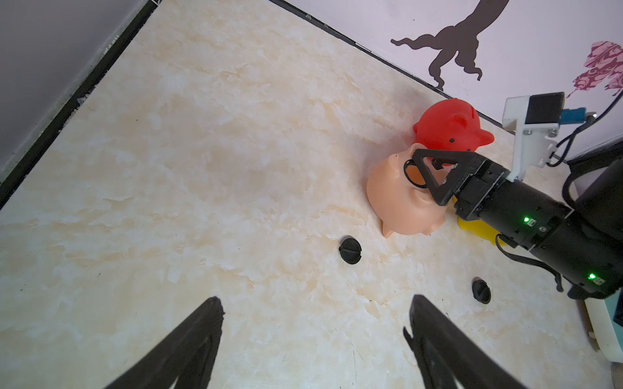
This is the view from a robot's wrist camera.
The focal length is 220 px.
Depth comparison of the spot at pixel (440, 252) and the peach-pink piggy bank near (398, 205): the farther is the spot at pixel (440, 252).
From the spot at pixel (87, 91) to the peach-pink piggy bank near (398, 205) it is 43 centimeters.
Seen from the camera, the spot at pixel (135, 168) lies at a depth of 27 centimeters.
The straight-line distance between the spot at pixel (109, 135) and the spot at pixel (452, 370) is 38 centimeters.
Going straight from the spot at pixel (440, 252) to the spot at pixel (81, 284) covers 49 centimeters.
